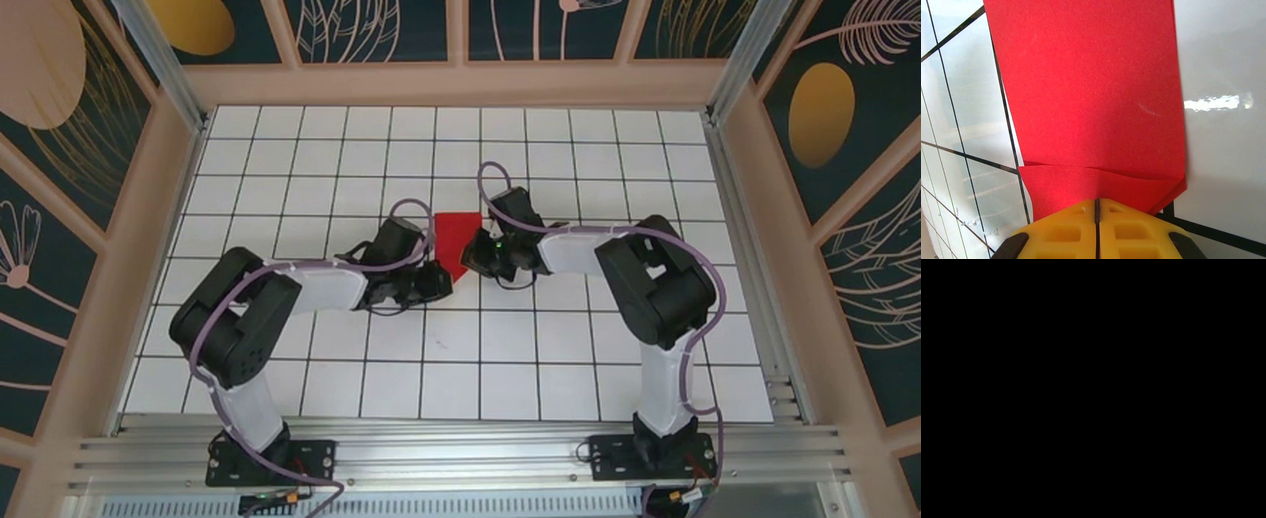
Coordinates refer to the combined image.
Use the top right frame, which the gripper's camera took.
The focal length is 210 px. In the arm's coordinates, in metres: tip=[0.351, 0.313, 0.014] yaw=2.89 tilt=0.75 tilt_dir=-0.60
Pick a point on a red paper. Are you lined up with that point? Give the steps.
Red paper: at (1088, 97)
Going straight down, the gripper lands at: (1101, 208)
Offset right in the image ≈ -0.004 m
Offset up in the image ≈ 0.048 m
Image right, in the arm's axes = (cos(yaw), sin(yaw)) = (cos(2.89), sin(2.89)) = (-0.969, 0.249)
Image up, in the arm's axes = (-sin(yaw), cos(yaw)) = (-0.249, -0.969)
Move = offset right × image right + offset up × image up = -0.004 × (-0.969, 0.249) + 0.048 × (-0.249, -0.969) = (-0.008, -0.048) m
Target = tip + move = (0.351, 0.313) + (-0.008, -0.048) = (0.343, 0.265) m
Length of the move = √((-0.008)² + (-0.048)²) = 0.049 m
Lined up (within 0.02 m)? 0.049 ≥ 0.02, so no
